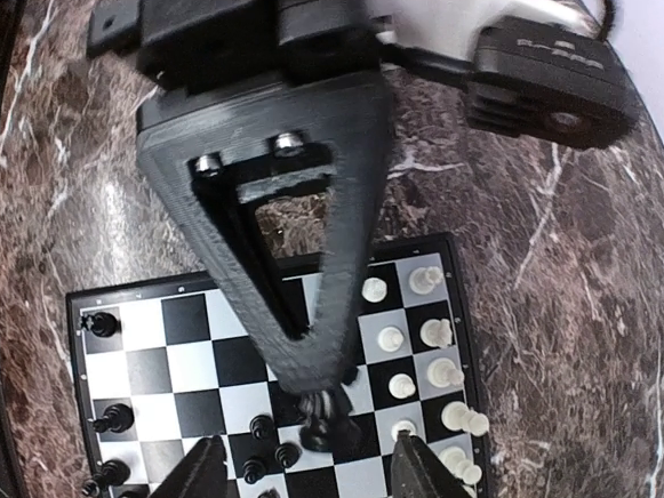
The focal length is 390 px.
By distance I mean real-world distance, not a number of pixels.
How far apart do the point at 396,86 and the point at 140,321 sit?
27.3cm

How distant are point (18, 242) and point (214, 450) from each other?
0.957 feet

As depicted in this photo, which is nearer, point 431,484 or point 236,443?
point 431,484

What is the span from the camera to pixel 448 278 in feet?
0.86

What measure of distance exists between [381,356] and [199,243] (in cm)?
17.8

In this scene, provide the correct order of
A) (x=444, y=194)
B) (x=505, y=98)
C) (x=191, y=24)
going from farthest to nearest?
(x=444, y=194)
(x=505, y=98)
(x=191, y=24)

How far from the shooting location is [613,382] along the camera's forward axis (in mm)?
272

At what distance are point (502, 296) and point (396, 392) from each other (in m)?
0.11

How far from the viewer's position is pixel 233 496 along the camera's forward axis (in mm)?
216

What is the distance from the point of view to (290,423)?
0.23 meters

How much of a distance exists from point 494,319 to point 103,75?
396 mm

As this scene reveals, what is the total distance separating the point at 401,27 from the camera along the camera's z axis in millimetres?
102

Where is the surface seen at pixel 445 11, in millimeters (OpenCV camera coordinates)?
(33, -67, 94)

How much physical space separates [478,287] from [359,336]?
101 mm

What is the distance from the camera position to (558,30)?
84 millimetres

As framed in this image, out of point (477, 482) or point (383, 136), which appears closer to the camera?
point (383, 136)

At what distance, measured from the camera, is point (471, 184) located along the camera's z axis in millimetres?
298

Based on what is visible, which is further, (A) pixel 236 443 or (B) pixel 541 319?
(B) pixel 541 319

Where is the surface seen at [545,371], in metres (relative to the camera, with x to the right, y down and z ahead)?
(0.171, 0.096, 0.270)

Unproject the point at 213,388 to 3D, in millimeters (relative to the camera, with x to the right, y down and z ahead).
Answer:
(-75, 90, 232)

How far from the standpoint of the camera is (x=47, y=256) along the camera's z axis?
256 millimetres

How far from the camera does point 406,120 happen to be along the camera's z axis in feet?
1.00

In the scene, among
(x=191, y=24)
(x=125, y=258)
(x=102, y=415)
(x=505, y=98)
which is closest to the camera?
(x=191, y=24)
